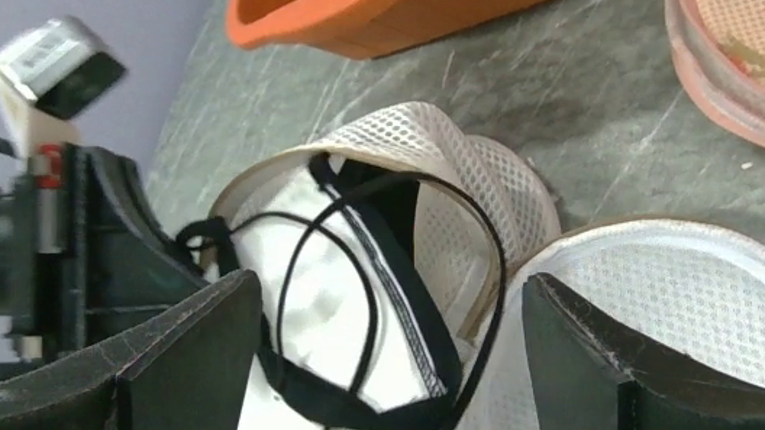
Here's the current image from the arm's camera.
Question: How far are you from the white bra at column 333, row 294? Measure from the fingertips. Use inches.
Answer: about 5.5 in

